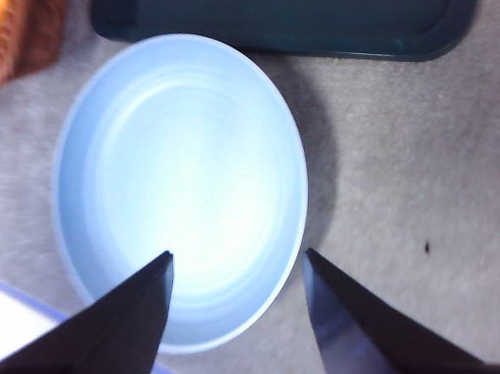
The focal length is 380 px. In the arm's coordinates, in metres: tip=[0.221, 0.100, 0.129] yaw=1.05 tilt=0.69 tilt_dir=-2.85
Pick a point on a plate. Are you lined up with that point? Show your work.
Plate: at (182, 189)
Going straight down, the gripper lands at: (335, 237)
Offset right in the picture ≈ -0.105 m
Offset up in the picture ≈ 0.028 m
Picture right, in the arm's axes = (cos(yaw), sin(yaw)) = (cos(1.05), sin(1.05)) = (0.498, 0.867)
Picture up, in the arm's axes = (-sin(yaw), cos(yaw)) = (-0.867, 0.498)
Move = offset right × picture right + offset up × picture up = -0.105 × (0.498, 0.867) + 0.028 × (-0.867, 0.498) = (-0.077, -0.077) m
Target = tip + move = (0.221, 0.100) + (-0.077, -0.077) = (0.144, 0.023) m
Distance to move = √((-0.077)² + (-0.077)²) = 0.109 m
Lined up (within 0.02 m)? 0.109 ≥ 0.02, so no
